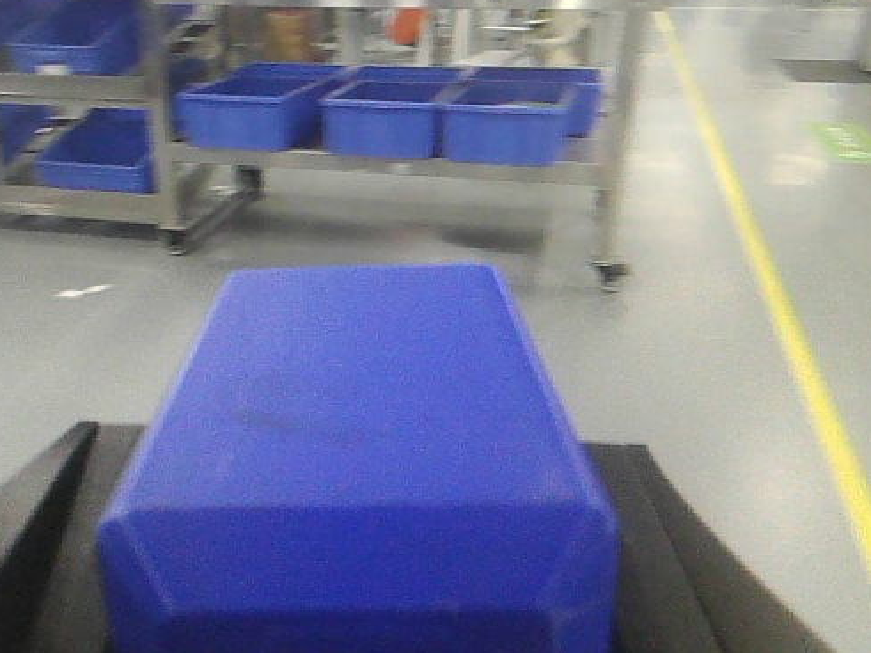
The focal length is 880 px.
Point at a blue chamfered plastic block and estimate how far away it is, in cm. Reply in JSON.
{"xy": [359, 519], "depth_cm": 7.7}
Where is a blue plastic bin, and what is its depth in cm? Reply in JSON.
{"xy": [495, 121], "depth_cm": 234.1}
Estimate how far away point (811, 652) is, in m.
0.074
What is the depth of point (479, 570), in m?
0.073
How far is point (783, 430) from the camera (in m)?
1.889
